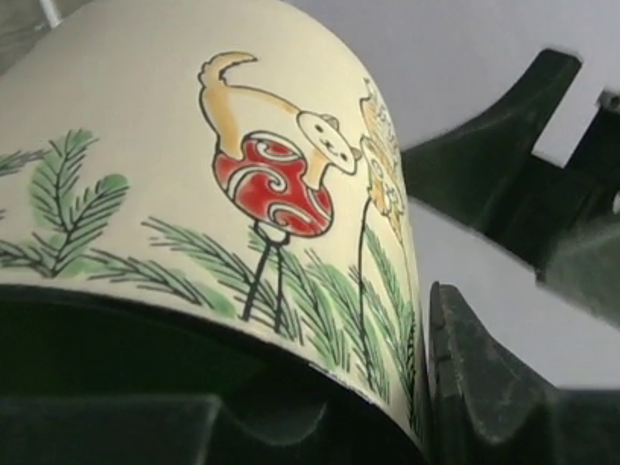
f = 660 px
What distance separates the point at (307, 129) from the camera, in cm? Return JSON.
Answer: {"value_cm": 11.1}
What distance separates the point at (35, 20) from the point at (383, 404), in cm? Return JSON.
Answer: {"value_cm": 51.9}
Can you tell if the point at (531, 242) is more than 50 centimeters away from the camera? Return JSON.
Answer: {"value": false}
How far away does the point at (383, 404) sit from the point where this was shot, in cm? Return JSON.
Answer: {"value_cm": 8.3}
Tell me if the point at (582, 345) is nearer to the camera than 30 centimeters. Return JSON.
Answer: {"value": false}
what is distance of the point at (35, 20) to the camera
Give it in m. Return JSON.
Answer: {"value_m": 0.520}
